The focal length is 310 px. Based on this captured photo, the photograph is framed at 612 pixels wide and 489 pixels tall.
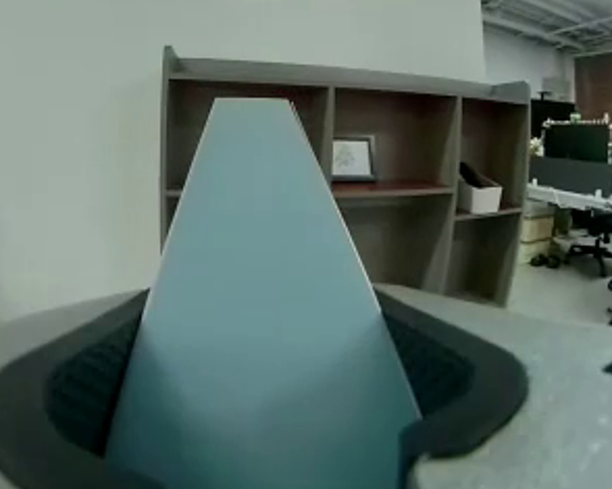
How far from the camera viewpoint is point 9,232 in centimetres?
56.2

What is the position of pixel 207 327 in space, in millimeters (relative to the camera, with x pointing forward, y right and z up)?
(105, -32, -29)

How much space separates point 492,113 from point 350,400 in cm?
95.1

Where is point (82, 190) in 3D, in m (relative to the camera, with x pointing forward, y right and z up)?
(0.581, -0.487, 0.092)

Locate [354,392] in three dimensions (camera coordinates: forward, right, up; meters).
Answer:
(0.096, 0.015, -0.044)

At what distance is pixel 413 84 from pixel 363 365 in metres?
0.758

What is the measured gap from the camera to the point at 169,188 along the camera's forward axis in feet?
1.719

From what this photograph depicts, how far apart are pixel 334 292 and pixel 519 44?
5483mm

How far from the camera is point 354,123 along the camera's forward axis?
0.694m

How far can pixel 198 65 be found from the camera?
541mm

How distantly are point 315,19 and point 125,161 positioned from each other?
54.2 centimetres

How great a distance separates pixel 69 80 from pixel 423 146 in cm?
85.2

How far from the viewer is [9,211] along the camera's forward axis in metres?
0.545

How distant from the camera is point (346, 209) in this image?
0.759m

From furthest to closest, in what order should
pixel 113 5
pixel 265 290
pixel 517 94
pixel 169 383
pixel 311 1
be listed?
pixel 517 94, pixel 311 1, pixel 113 5, pixel 265 290, pixel 169 383

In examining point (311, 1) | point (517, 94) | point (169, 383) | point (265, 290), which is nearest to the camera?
point (169, 383)

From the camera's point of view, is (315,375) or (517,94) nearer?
(315,375)

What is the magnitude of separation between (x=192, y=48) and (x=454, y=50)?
69.8 cm

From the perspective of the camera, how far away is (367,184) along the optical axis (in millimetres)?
707

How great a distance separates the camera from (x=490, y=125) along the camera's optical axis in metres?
0.806

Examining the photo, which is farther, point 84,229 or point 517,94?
point 517,94

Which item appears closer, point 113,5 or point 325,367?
point 325,367

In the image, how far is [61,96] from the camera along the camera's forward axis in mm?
492
